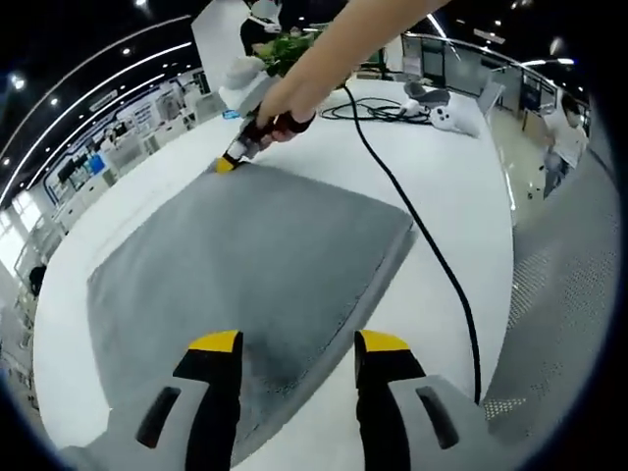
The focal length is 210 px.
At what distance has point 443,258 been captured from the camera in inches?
6.21

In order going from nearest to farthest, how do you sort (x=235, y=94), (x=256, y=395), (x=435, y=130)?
(x=256, y=395)
(x=235, y=94)
(x=435, y=130)

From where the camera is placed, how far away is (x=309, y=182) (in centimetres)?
25.9

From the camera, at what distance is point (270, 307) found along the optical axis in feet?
0.52

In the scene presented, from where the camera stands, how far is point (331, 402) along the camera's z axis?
4.02 inches

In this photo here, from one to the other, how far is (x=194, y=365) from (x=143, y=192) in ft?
1.71

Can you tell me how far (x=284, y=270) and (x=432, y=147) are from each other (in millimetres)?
341

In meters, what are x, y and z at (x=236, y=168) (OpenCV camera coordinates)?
(-0.119, -0.118, 0.324)

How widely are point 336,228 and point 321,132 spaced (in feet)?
0.94

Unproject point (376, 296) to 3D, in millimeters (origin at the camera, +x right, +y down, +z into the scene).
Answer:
(53, 45, 149)

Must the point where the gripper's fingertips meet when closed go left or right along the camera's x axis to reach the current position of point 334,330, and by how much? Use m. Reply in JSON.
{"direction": "right", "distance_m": 0.021}

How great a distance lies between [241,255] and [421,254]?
0.558 ft

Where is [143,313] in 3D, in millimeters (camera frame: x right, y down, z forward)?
(-179, 82, 164)

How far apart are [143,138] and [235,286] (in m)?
2.76

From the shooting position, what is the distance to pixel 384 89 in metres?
0.80

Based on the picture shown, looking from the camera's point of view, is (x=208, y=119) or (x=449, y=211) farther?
(x=208, y=119)

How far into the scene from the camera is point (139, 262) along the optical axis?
0.22 m

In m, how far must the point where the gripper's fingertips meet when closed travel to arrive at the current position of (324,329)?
0.03

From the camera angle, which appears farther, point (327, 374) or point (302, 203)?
point (302, 203)

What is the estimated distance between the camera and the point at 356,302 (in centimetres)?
14.9

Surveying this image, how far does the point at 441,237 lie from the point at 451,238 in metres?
0.01

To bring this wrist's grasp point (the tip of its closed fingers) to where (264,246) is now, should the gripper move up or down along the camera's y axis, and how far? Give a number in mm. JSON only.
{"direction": "up", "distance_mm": 42}

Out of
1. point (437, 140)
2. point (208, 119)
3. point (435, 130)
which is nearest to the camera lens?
point (437, 140)

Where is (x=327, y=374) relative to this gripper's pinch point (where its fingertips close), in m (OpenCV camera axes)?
(0.016, 0.039, -0.008)

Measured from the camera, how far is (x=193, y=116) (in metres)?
2.01

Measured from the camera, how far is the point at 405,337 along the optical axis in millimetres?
124

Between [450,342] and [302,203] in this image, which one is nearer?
[450,342]
